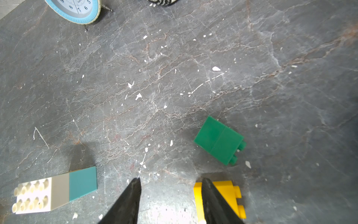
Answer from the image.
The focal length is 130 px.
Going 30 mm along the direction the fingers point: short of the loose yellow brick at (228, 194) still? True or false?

False.

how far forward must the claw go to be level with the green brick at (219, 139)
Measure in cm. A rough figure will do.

4 cm along the approach axis.

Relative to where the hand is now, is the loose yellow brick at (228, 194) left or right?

Right for the loose yellow brick at (228, 194).

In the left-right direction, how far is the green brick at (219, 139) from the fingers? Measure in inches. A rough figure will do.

Best guess: 2 in right.

